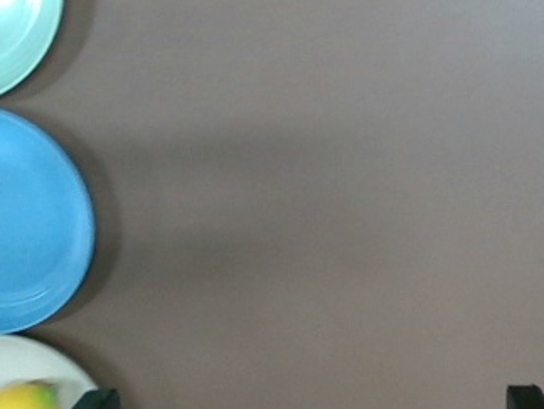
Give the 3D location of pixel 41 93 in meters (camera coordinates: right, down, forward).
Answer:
(-0.192, -0.095, 0.572)

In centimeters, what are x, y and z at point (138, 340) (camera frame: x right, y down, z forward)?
(-11.7, 12.1, 61.5)

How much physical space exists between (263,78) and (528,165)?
0.230 m

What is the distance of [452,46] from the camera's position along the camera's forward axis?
0.503 metres

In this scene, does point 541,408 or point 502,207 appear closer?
point 541,408

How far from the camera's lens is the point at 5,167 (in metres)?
0.577

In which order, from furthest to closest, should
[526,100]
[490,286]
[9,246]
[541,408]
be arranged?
[9,246]
[490,286]
[526,100]
[541,408]

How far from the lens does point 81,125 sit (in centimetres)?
57.4

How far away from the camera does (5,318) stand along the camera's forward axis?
23.62 inches

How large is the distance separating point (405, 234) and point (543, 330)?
0.485 ft

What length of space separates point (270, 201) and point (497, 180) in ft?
0.630

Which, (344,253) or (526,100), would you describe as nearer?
(526,100)

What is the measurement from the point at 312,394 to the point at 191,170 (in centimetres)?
22.7

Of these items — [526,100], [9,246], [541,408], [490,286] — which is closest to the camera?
[541,408]

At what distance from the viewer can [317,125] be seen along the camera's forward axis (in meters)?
0.538

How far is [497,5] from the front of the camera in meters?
0.488

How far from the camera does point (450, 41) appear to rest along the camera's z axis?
502 mm

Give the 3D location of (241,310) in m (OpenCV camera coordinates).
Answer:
(-0.025, 0.093, 0.591)

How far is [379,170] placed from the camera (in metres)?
0.538

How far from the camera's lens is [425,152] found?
0.528m

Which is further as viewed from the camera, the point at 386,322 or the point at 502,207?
the point at 386,322

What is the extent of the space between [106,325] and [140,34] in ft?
0.856

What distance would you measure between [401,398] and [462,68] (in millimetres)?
296
